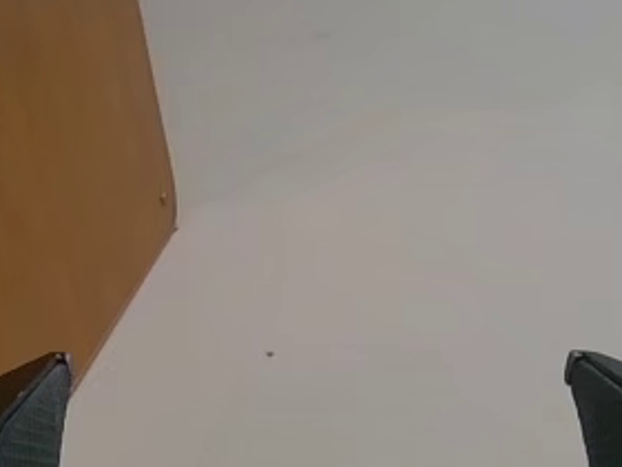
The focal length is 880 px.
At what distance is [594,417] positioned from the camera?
103mm

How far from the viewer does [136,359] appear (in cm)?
28.3

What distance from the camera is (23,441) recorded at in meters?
0.09

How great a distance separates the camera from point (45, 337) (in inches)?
10.23

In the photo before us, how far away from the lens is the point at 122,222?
1.015ft

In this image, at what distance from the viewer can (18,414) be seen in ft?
0.28

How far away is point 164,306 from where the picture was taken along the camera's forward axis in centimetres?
30.9

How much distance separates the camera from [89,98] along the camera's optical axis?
0.950ft

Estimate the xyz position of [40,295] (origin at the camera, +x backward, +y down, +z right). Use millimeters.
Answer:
(-258, 19, -81)

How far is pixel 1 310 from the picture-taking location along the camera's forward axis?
23.7 cm

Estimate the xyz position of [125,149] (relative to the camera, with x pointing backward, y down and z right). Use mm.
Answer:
(-313, -30, -67)
